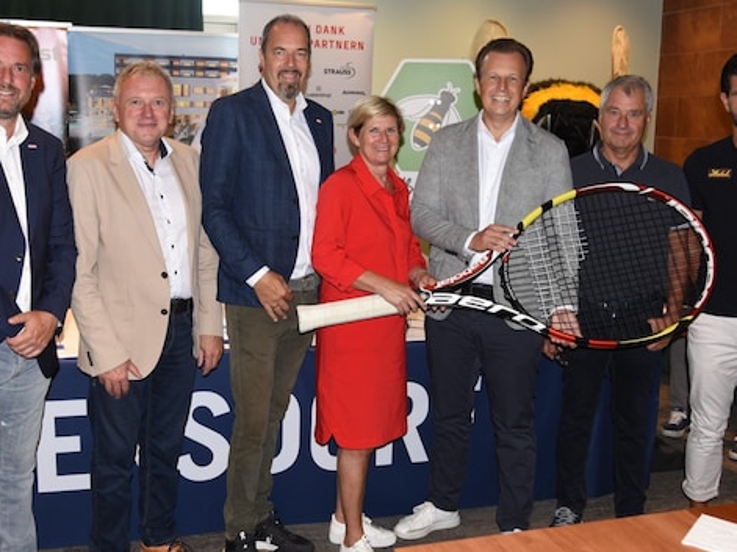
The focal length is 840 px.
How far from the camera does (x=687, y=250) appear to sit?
2.91 m

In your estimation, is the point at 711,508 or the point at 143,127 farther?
the point at 143,127

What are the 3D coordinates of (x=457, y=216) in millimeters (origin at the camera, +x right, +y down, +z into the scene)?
(299, -199, 2805)

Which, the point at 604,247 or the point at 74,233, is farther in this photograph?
the point at 604,247

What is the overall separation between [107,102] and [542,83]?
2.86m

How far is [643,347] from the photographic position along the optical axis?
2.97 meters

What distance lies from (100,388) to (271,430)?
0.61 m

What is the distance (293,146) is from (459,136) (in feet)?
1.85

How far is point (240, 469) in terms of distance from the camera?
2.84 meters

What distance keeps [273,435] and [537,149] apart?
1335mm

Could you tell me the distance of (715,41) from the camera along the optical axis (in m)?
6.64

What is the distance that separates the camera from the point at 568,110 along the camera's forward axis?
16.8 feet

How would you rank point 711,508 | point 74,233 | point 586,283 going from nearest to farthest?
1. point 711,508
2. point 74,233
3. point 586,283

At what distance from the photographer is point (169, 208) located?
8.54 feet

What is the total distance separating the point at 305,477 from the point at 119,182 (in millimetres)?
1373

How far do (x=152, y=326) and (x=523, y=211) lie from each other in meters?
1.24

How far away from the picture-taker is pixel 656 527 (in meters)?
1.66

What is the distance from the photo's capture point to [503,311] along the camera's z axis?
2423mm

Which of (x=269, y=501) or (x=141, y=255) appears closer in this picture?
(x=141, y=255)

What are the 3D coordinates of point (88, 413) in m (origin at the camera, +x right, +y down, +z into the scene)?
(-0.91, 0.45, 2.73)

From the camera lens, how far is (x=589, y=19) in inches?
287

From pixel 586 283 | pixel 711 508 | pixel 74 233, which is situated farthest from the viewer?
pixel 586 283

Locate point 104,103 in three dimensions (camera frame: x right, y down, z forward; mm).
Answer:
(-1692, -1101, 5381)
